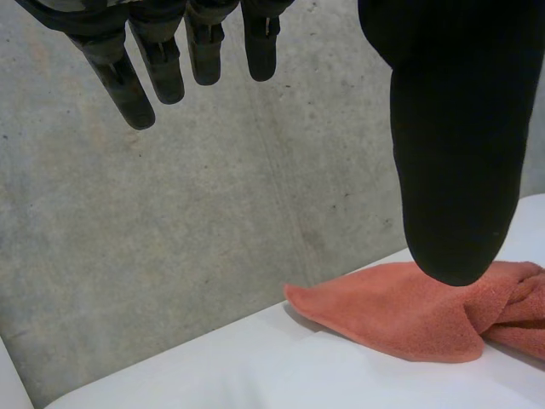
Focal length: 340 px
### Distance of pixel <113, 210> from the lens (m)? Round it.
The depth is 0.62 m.

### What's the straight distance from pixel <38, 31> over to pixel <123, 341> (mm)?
It's about 578 mm.

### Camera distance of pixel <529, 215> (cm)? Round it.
75 cm from the camera.

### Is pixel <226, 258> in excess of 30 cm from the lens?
yes

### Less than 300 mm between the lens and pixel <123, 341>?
no

